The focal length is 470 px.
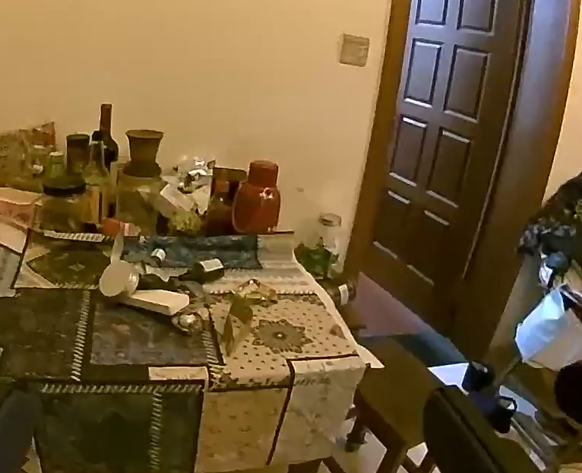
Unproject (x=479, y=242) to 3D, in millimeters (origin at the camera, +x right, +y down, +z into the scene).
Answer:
(882, 23, 2060)

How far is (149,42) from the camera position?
3.649 ft

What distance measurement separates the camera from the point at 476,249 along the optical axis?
2.07 m

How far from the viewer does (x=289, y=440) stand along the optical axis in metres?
0.74

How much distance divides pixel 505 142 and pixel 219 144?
1299 millimetres

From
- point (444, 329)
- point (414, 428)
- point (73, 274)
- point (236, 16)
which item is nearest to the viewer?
point (73, 274)

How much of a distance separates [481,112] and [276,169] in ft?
4.49

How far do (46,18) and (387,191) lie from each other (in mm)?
1961

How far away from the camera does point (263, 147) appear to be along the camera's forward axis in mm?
1331

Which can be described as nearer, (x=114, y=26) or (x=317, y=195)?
(x=114, y=26)

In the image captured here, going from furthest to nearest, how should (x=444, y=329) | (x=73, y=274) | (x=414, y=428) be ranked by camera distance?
(x=444, y=329) → (x=414, y=428) → (x=73, y=274)

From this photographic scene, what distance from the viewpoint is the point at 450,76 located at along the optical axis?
2079mm

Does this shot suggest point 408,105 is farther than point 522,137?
Yes

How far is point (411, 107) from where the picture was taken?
7.655ft

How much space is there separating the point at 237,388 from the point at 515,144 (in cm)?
168.8

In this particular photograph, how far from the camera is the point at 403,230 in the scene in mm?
2467

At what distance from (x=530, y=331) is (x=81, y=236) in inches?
60.17

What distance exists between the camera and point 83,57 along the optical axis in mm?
1069

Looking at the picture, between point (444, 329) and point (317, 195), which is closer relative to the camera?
point (317, 195)

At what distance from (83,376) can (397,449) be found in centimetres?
72.9

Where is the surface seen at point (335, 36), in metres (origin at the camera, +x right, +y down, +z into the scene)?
(0.141, -0.576, 1.262)

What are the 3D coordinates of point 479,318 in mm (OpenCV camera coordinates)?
(899, 372, 2067)

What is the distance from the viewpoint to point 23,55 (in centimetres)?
100.7
